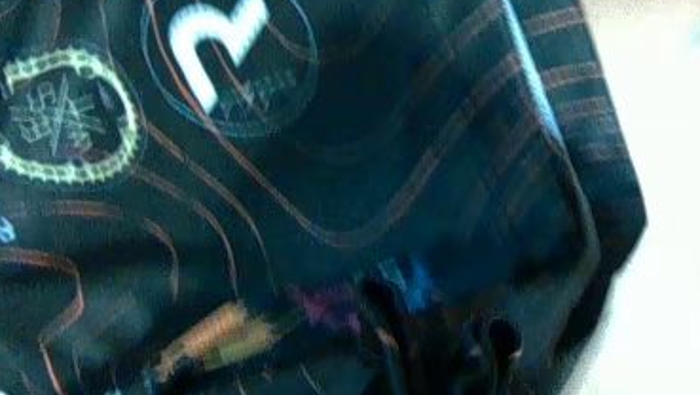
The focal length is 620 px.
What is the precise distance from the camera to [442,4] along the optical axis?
152 mm

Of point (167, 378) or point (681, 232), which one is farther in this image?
point (167, 378)

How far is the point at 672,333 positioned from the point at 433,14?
128 mm

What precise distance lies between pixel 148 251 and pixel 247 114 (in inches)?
2.18

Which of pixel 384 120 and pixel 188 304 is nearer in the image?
pixel 384 120

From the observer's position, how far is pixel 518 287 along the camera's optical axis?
0.594 ft

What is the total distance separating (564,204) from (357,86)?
2.64 inches

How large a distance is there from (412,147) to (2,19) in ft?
0.36

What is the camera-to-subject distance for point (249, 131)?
17.6cm

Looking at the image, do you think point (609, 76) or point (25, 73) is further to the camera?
point (25, 73)

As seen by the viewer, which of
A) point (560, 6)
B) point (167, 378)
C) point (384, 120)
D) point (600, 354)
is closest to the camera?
point (560, 6)

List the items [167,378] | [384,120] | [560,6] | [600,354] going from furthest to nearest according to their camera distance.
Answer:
[167,378] → [600,354] → [384,120] → [560,6]

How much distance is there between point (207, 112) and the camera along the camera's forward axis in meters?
0.17

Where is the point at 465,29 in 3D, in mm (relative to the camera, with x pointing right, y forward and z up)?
(30, 154, 43)

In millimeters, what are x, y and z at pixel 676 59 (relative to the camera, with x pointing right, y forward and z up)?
(84, 148, 36)

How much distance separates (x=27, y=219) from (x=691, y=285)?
0.660 ft

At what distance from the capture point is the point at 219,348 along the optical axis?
0.685 ft

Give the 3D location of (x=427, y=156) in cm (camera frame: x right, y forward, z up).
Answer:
(2.2, 17.1, 1.1)

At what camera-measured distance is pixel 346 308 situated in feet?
0.64

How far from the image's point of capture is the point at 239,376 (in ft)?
0.70

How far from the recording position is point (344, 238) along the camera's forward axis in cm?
18.6

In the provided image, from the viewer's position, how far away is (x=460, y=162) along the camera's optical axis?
170 millimetres

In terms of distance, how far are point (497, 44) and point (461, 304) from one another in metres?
0.08
